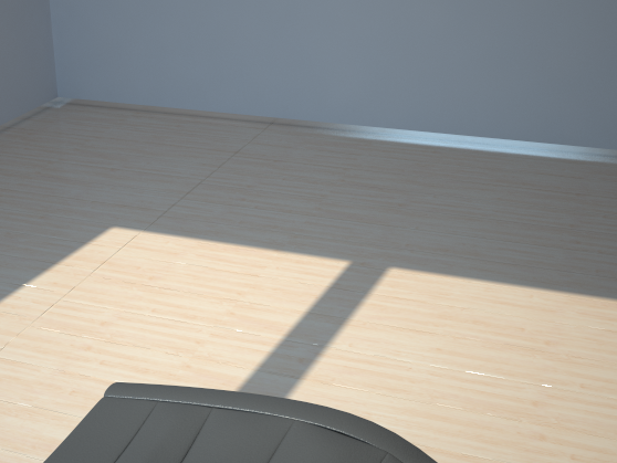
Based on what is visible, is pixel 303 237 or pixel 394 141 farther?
pixel 394 141

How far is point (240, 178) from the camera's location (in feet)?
17.9

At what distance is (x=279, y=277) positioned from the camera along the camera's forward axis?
429cm

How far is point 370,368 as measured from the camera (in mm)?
3604

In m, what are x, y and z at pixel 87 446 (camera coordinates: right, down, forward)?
(-0.45, 0.44, 1.97)

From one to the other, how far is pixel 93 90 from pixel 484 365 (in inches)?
158

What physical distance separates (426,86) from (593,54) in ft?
3.12

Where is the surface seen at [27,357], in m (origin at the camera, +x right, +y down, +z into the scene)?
(-1.06, 0.48, 3.61)

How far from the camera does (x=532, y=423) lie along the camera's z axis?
10.9 feet

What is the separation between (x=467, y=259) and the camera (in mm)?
4509

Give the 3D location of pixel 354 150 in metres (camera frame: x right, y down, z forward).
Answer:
(0.27, -0.48, 5.92)

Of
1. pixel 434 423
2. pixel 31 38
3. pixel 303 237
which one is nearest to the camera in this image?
pixel 434 423

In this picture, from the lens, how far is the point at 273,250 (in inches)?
179

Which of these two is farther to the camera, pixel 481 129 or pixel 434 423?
pixel 481 129

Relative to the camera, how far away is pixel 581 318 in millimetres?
4004

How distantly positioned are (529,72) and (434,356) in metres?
2.66

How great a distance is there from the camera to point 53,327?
3826mm

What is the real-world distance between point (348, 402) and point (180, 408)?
1395mm

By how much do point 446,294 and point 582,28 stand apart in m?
2.24

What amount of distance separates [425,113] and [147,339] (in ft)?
9.59

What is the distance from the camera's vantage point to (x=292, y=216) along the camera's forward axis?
4.95 meters

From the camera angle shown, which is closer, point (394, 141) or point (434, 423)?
point (434, 423)

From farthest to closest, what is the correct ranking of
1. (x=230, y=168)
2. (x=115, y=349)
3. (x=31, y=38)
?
(x=31, y=38) > (x=230, y=168) > (x=115, y=349)
